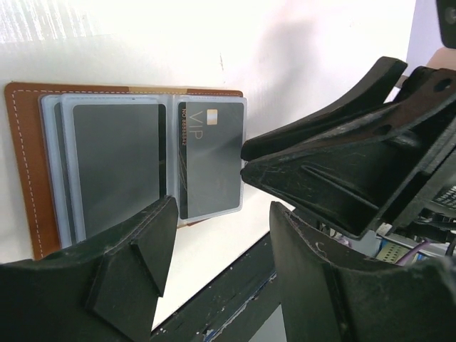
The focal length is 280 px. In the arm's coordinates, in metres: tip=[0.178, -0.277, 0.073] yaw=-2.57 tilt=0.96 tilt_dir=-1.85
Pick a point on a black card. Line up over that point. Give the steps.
Black card: at (211, 126)
Where the gripper would land: (162, 178)
Gap right in the picture ≈ 0.046 m
Gap up in the picture ≈ 0.030 m
Picture right, in the arm's axes = (cos(yaw), sin(yaw)) = (cos(-2.57), sin(-2.57)) = (-0.841, -0.541)
Picture up, in the arm's axes = (-sin(yaw), cos(yaw)) = (0.541, -0.841)
Move = gap right * picture right + gap up * picture up = 0.046 * (-0.841, -0.541) + 0.030 * (0.541, -0.841) = (-0.022, -0.050) m
Target = tip + move = (0.178, -0.277) + (-0.022, -0.050) = (0.156, -0.327) m
Length of the move = sqrt((-0.022)^2 + (-0.050)^2) = 0.055 m
Lined up to begin with (within 0.02 m)? 0.055 >= 0.02, so no
